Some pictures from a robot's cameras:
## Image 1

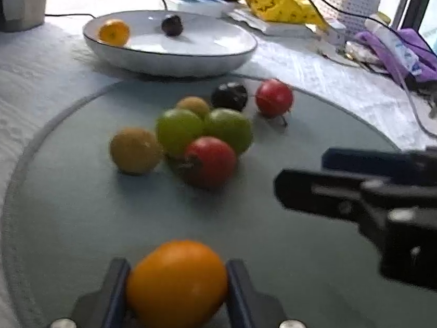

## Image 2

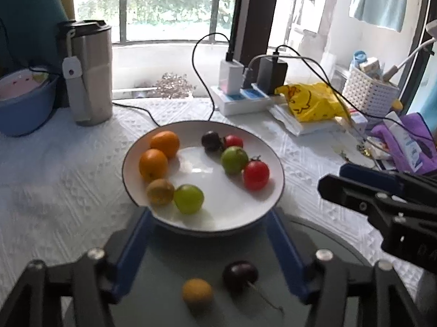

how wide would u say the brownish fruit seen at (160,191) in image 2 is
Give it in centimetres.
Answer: 2.8cm
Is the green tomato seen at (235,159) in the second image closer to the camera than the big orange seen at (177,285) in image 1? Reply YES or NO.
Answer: NO
